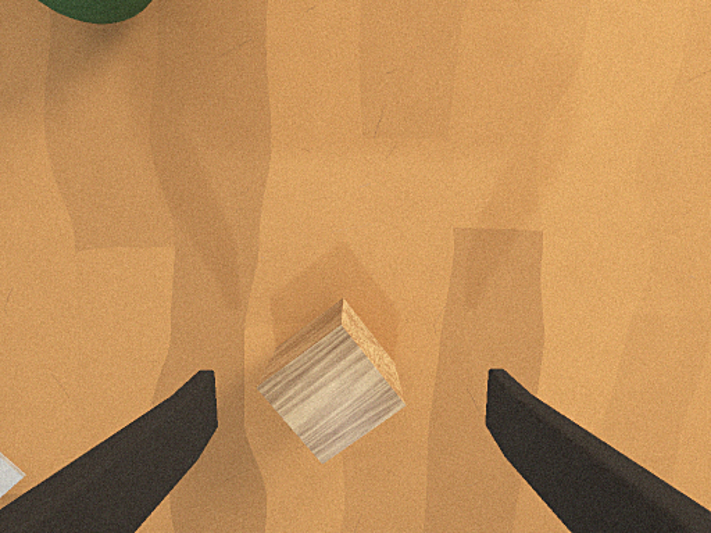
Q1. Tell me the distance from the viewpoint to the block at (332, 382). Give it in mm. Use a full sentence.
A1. The distance from the camera to the block at (332, 382) is 158 mm.

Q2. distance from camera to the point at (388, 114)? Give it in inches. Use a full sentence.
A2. The distance from the camera to the point at (388, 114) is 7.2 in.

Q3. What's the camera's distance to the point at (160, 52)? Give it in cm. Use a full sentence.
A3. From the lens, the point at (160, 52) is about 17.7 cm away.

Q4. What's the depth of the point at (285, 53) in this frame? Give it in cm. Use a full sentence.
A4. The depth of the point at (285, 53) is 17.7 cm.

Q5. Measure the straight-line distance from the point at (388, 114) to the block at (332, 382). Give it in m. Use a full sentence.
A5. distance from the point at (388, 114) to the block at (332, 382) is roughly 0.122 m

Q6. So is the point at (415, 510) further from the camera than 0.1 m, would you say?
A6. Yes.

